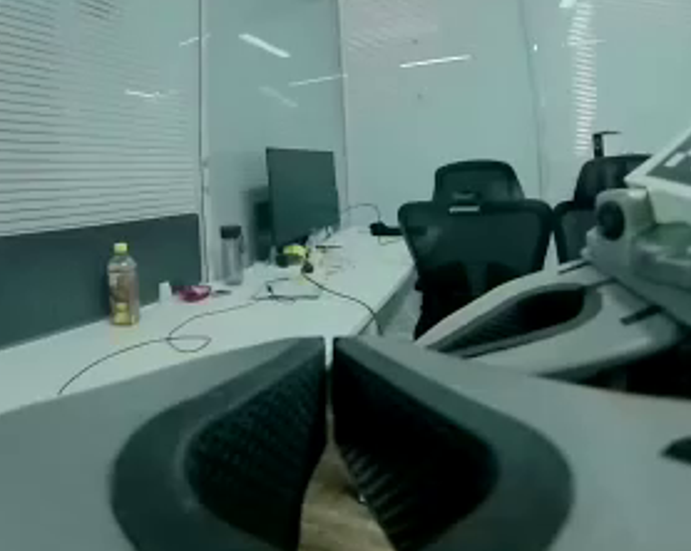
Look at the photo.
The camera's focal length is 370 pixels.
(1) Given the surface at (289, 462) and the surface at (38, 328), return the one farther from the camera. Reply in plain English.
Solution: The surface at (38, 328) is farther.
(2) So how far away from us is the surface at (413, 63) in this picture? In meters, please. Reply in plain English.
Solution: Roughly 1.99 m from the viewpoint.
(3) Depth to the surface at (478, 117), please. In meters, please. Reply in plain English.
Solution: The depth is 1.96 m.
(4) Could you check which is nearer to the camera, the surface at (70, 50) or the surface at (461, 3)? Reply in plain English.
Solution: That would be the surface at (70, 50).
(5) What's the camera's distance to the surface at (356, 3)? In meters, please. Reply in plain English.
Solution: Estimated at 1.99 m.
